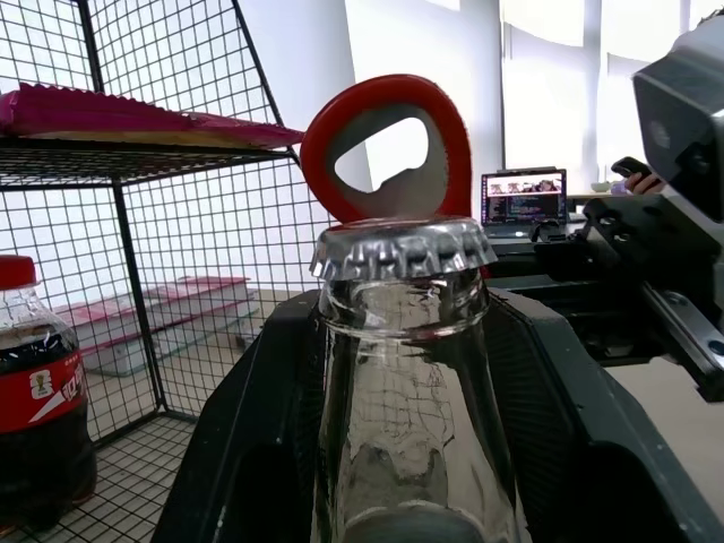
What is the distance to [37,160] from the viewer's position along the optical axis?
194 millimetres

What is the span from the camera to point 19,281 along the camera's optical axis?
0.741 feet

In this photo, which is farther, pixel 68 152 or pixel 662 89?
pixel 68 152

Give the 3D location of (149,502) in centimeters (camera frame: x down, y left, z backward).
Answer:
(13.8, 12.9, -26.2)

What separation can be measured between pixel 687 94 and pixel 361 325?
0.325ft

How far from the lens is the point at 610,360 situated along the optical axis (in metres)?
0.14

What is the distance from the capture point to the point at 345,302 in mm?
73

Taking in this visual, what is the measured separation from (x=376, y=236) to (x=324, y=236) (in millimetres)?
10

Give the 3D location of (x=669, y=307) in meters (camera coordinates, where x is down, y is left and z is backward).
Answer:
(0.010, -0.087, -0.126)

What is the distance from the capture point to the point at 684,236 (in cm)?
13.9

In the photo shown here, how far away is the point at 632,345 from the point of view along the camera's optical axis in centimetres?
13.6

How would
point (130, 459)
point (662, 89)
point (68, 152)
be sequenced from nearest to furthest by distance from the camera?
point (662, 89), point (68, 152), point (130, 459)

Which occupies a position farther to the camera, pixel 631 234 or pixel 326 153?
pixel 631 234

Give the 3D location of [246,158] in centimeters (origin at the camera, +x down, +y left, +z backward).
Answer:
(-6.8, 7.0, -26.2)

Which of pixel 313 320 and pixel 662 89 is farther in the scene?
pixel 662 89

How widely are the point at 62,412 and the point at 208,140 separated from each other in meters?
0.19

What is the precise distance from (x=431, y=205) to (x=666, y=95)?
76mm

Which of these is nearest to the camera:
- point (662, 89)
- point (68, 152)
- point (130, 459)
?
point (662, 89)

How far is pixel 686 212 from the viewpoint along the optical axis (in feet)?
0.48

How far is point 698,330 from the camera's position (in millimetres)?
119

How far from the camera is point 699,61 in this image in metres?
0.11
